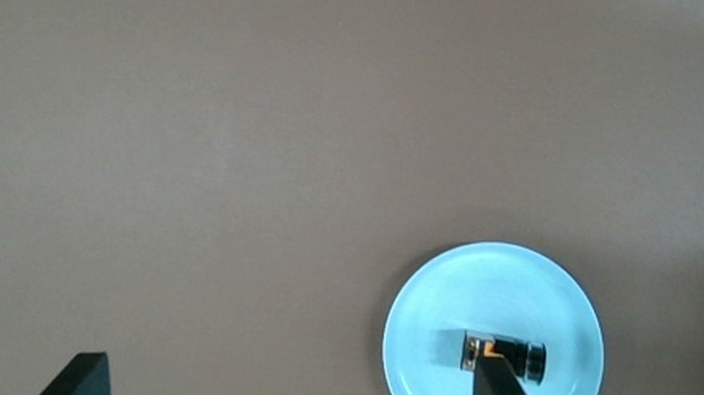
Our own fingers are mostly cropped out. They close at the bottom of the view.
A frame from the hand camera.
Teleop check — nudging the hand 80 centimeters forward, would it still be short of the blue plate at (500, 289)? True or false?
False
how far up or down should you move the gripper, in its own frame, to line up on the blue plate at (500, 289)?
Down 8.7 centimeters
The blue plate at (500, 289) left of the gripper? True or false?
False
